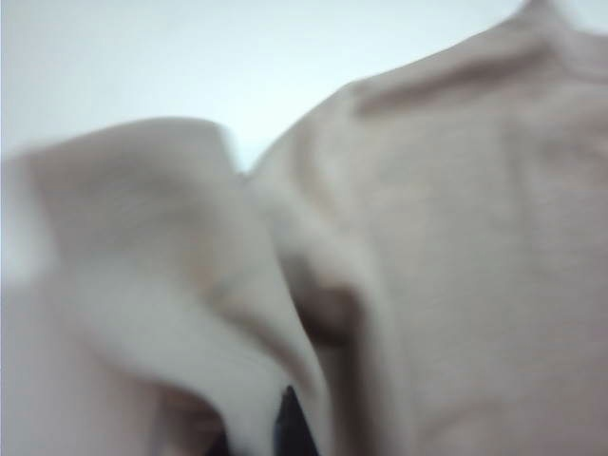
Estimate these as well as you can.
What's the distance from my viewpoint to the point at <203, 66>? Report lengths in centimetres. approximately 17.5 centimetres
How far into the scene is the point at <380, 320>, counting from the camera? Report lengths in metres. approximately 0.179 metres
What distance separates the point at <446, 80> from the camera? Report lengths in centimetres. approximately 20.7 centimetres
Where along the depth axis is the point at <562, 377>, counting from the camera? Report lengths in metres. approximately 0.199 metres
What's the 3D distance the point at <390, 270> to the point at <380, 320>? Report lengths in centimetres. approximately 2.3 centimetres
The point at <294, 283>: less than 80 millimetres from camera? no
